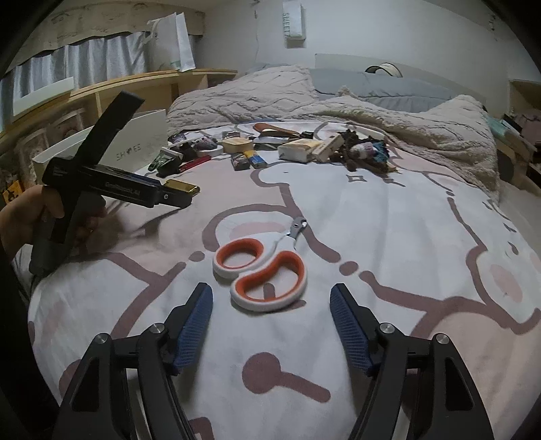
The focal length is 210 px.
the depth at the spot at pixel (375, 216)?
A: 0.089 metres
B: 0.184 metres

B: 0.184 metres

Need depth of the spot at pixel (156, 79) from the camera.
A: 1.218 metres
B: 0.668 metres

B: 0.668 metres

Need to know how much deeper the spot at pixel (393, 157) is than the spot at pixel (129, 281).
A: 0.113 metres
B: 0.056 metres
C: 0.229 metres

C: 0.229 metres

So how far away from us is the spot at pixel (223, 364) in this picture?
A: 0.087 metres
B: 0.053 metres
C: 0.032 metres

A: 0.087 metres

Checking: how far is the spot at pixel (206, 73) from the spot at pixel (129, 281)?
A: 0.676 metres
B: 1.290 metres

B: 1.290 metres

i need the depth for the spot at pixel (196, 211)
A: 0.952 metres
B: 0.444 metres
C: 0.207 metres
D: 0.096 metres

C: 0.207 metres

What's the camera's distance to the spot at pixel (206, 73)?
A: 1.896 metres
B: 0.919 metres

B: 0.919 metres

